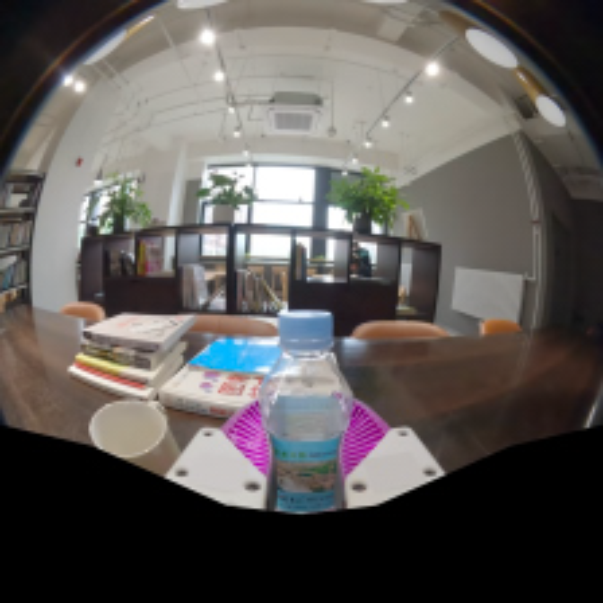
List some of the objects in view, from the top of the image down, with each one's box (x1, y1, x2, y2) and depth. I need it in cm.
1. ceiling air conditioner: [267, 92, 323, 135]; 256.7 cm
2. green potted plant: [326, 167, 409, 234]; 151.8 cm
3. green potted plant: [197, 172, 256, 223]; 158.7 cm
4. green potted plant: [100, 175, 153, 234]; 133.5 cm
5. dark wooden bookshelf: [81, 223, 441, 336]; 154.6 cm
6. white radiator: [452, 267, 525, 323]; 280.7 cm
7. book: [83, 312, 197, 353]; 37.2 cm
8. orange chair: [191, 315, 277, 336]; 71.4 cm
9. orange chair: [353, 320, 450, 339]; 75.1 cm
10. book: [81, 339, 186, 371]; 32.3 cm
11. book: [188, 339, 280, 374]; 44.3 cm
12. book: [75, 342, 186, 385]; 38.4 cm
13. book: [159, 363, 264, 417]; 30.5 cm

